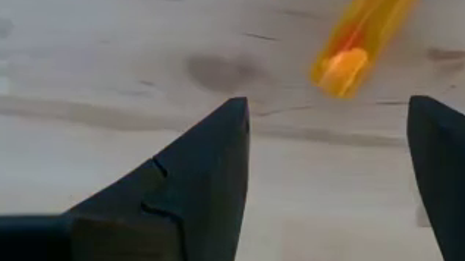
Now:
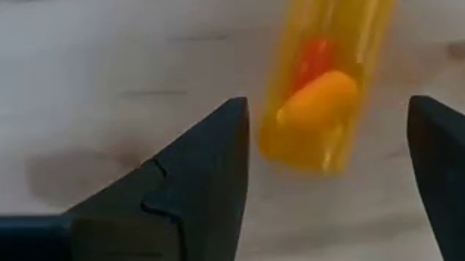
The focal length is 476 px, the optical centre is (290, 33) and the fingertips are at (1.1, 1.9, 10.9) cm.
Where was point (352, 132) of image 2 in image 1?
[358, 83]
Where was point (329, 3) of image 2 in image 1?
[365, 15]
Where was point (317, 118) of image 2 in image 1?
[343, 71]
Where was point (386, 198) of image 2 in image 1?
[373, 125]
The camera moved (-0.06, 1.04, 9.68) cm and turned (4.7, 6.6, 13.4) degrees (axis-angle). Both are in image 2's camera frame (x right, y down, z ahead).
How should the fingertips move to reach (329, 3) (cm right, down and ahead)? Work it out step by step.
Match in image 1: (365, 15)
Lens distortion: small
With the camera's turn undone = (365, 15) rotated by (-4.7, -6.6, -13.4) degrees = (308, 43)
Disparity in y = 43 - 3 = 40 px
Pixels from centre = 43 - 33 = 10 px
Depth = (focal length * move down - pixels from centre * move ahead) / disparity = (476 * 1.04 - 10 * 9.68) / 40 = (495.04 - 96.8) / 40 = 398.24 / 40 = 10.0 cm
Right of the camera = (x - centre x) * depth / focal length = (329 - 290) * 10.0 / 476 = 0.8 cm
Down from the camera = (y - centre y) * depth / focal length = (3 - 33) * 10.0 / 476 = -0.6 cm
From the fingertips = (right, down, depth) - fingertips = (0.8, -0.6, 10.0) - (1.1, 1.9, 10.9) = (-0.3, -2.5, -0.9) cm
Between the fingers? no
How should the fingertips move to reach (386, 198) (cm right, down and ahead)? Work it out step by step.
Match in image 1: (373, 125)
Lens distortion: small
With the camera's turn undone = (373, 125) rotated by (-4.7, -6.6, -13.4) degrees = (342, 149)
Disparity in y = 149 - 198 = -49 px
Pixels from centre = 149 - 33 = 116 px
Depth = (focal length * move down - pixels from centre * move ahead) / disparity = (476 * 1.04 - 116 * 9.68) / (-49) = (495.04 - 1122.88) / (-49) = -627.84 / (-49) = 12.8 cm
Right of the camera = (x - centre x) * depth / focal length = (386 - 290) * 12.8 / 476 = 2.6 cm
Down from the camera = (y - centre y) * depth / focal length = (198 - 33) * 12.8 / 476 = 4.4 cm
From the fingertips = (right, down, depth) - fingertips = (2.6, 4.4, 12.8) - (1.1, 1.9, 10.9) = (1.5, 2.5, 1.9) cm
Between the fingers? no
